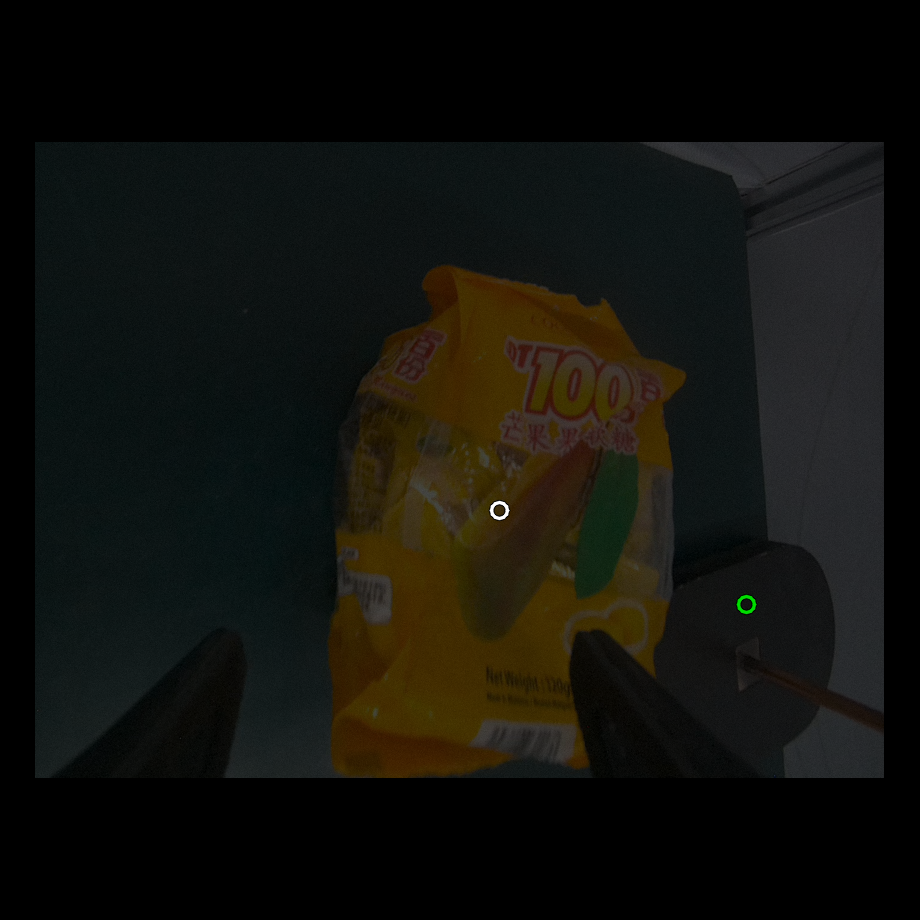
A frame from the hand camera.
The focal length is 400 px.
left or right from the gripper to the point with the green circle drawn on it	Right
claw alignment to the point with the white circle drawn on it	3.1 cm to the right, 0.6 cm up
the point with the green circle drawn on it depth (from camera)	25.4 cm
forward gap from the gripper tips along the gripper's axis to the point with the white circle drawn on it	4.4 cm
